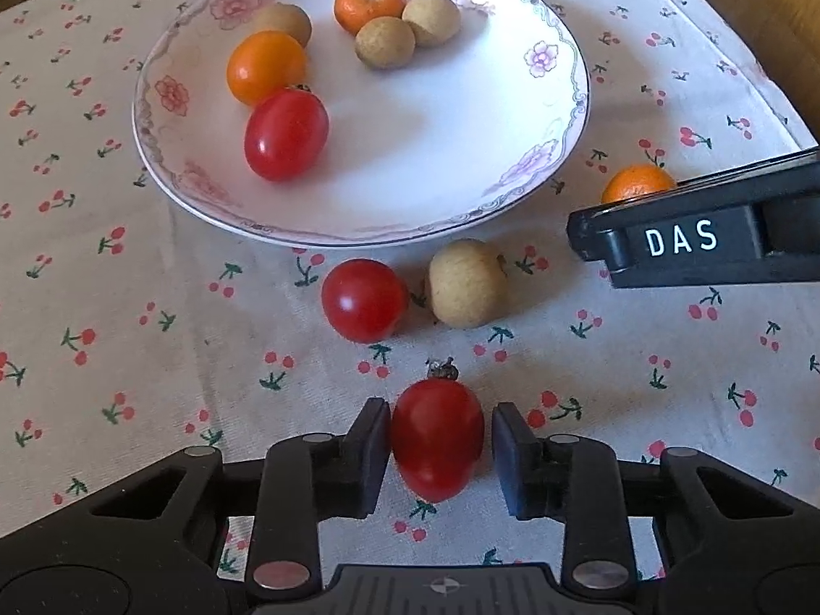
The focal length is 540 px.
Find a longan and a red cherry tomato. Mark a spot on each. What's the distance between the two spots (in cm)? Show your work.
Longan: pixel (467, 283), depth ~ 17.4 cm
Red cherry tomato: pixel (436, 453), depth ~ 14.2 cm
Gap across the image ~ 4.7 cm
Depth gap = 17.4 - 14.2 = 3.2 cm
Straight-line distance = sqrt(gap across the image**2 + depth gap**2) = sqrt(4.7**2 + 3.2**2) = 5.7 cm
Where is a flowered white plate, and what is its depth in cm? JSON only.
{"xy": [446, 149], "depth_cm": 21.7}
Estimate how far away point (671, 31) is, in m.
0.282
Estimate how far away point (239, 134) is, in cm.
21.0
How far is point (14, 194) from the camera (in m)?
0.193
